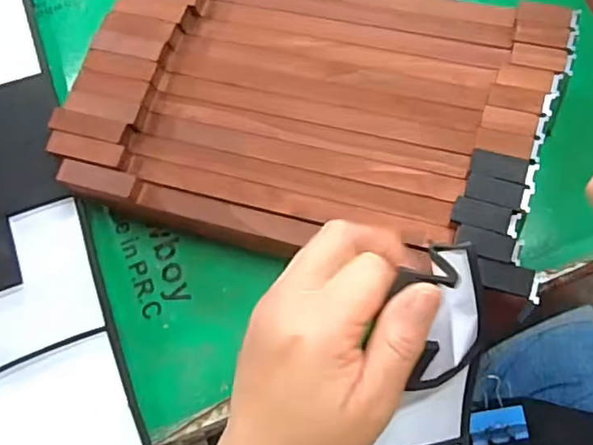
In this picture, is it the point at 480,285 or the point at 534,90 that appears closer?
the point at 480,285

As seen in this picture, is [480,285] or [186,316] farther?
[186,316]

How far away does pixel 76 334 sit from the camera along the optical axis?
400mm

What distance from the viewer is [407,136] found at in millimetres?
356

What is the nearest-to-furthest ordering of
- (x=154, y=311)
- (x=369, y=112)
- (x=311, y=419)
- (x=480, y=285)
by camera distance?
1. (x=311, y=419)
2. (x=480, y=285)
3. (x=369, y=112)
4. (x=154, y=311)

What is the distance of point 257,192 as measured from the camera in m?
0.37

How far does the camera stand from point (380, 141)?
359 millimetres

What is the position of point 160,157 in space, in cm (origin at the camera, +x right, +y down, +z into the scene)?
(-8.4, -4.1, 39.0)

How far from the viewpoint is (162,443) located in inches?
14.95

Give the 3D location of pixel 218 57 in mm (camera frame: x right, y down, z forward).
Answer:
(-50, -109, 404)

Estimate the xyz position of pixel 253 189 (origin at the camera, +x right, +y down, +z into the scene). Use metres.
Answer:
(-0.025, -0.020, 0.369)

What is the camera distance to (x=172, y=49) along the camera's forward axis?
0.41 m

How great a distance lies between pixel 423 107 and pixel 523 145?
0.224 ft

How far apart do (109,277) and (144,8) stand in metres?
0.18

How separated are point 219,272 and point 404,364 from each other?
7.67 inches

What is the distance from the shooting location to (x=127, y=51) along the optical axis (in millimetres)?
407

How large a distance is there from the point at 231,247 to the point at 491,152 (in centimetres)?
18.8

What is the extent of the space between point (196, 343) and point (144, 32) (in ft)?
0.68

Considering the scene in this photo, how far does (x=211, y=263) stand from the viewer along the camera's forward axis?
1.354 ft

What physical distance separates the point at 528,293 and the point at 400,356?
10.1 cm

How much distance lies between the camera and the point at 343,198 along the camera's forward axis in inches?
13.83

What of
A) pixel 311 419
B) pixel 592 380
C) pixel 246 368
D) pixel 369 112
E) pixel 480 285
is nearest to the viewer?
pixel 311 419
